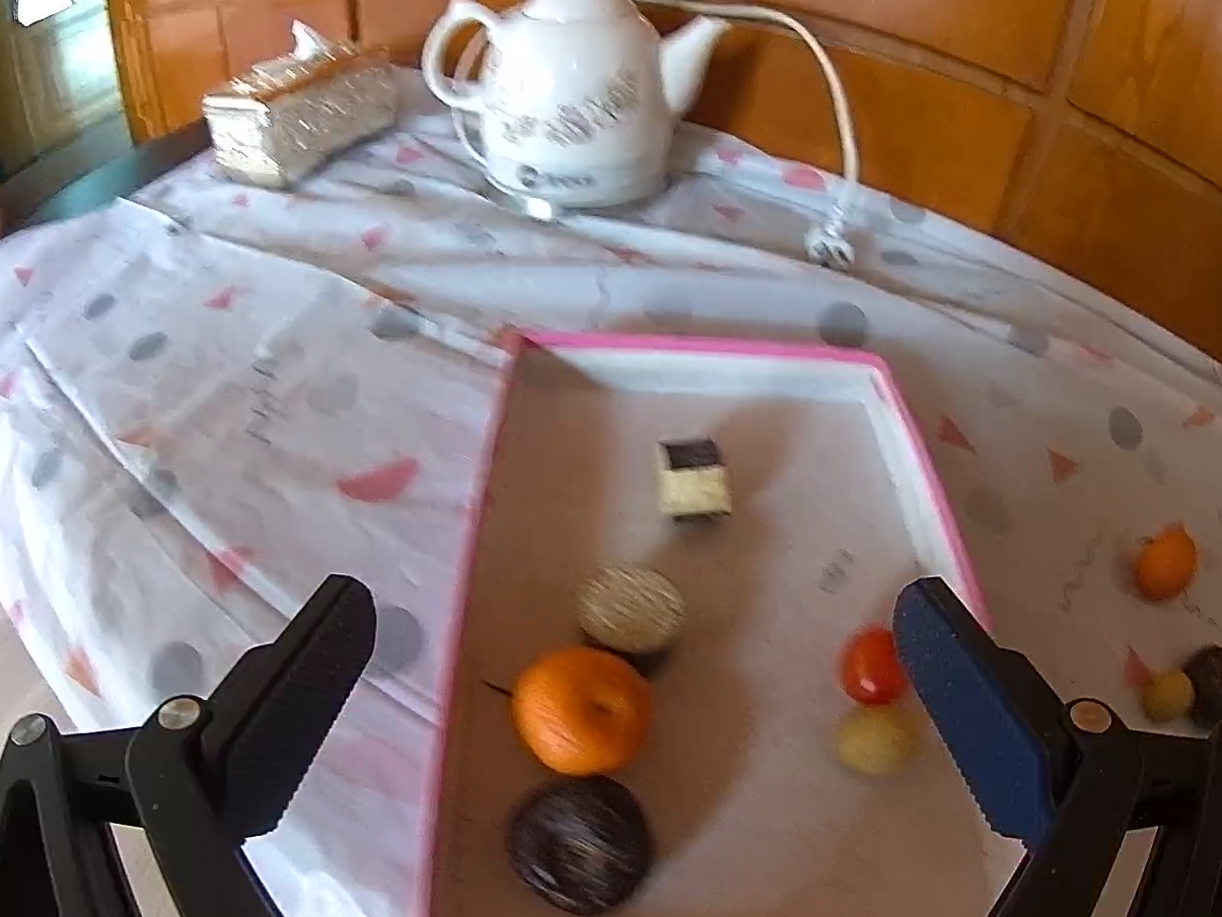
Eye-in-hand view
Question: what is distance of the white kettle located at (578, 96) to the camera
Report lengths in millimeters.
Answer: Looks like 385 millimeters.

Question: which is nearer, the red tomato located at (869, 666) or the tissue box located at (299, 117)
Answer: I'd say the red tomato.

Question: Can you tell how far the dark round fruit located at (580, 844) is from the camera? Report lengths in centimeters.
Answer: Its depth is about 14.0 centimeters.

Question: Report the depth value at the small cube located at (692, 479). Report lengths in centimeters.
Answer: 24.5 centimeters or so.

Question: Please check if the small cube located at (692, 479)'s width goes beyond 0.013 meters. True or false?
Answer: true

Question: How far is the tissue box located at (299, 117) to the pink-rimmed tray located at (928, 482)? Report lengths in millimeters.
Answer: About 554 millimeters apart.

